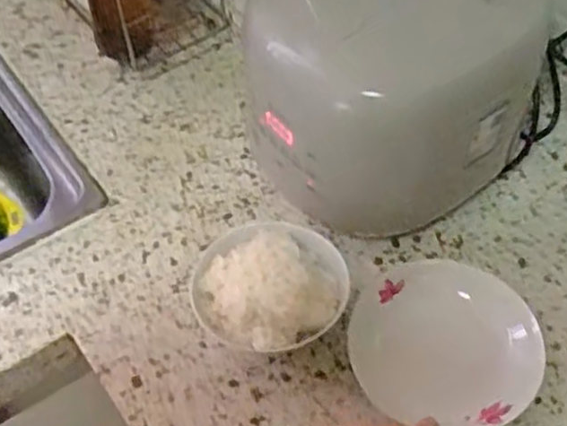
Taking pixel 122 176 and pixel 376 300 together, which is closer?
pixel 376 300

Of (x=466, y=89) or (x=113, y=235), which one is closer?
(x=466, y=89)

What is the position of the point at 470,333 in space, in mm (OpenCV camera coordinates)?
(163, 105, 603)

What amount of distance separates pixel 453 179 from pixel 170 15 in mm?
407

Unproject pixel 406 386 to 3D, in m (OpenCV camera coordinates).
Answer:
(0.110, 0.154, 0.617)

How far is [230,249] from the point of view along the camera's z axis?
634 mm

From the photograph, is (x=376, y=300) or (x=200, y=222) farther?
(x=200, y=222)

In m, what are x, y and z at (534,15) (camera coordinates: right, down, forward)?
(0.214, -0.168, 0.607)

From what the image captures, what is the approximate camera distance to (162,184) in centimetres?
76.6

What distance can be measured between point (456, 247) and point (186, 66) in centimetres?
39.5

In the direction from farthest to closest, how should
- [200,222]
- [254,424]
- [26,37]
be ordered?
[26,37] → [200,222] → [254,424]

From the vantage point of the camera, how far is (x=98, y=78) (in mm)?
865

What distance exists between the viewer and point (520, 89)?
24.51 inches

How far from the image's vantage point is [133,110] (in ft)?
2.725

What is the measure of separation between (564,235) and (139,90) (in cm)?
50.3

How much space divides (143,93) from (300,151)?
278mm

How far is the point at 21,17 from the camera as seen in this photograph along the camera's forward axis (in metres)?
0.919

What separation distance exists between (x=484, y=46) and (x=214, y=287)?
0.307 metres

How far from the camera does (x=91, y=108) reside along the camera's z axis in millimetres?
839

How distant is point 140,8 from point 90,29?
0.410ft

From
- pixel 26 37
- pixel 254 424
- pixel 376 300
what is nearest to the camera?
pixel 254 424

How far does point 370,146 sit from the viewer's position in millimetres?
637

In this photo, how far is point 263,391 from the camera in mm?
619
